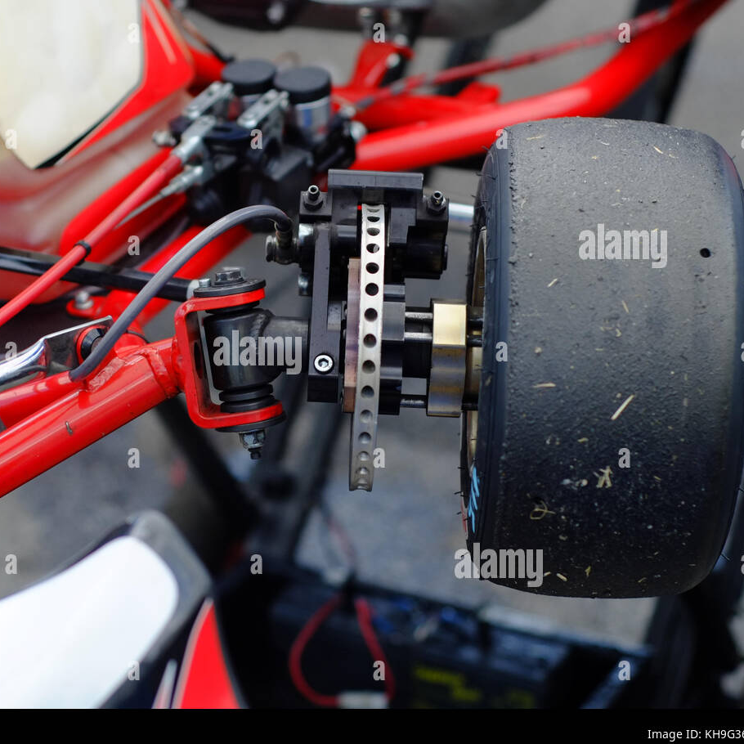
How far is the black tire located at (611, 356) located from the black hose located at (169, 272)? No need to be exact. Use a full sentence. Going straight from the black tire located at (611, 356) to the black hose located at (169, 272) covers 26 centimetres.
